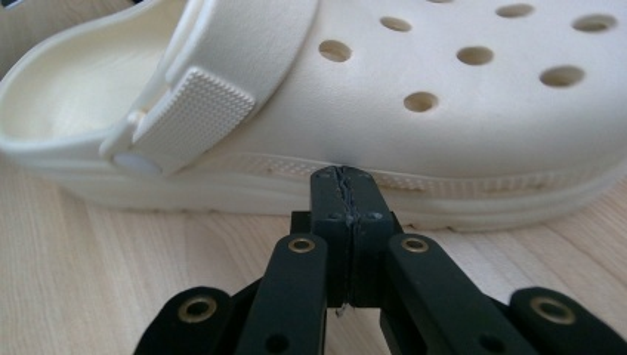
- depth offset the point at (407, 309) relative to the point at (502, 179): -34 mm
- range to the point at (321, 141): 98 mm
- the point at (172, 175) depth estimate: 133 mm
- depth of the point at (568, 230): 123 mm
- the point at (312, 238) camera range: 74 mm
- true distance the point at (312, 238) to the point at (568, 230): 110 mm
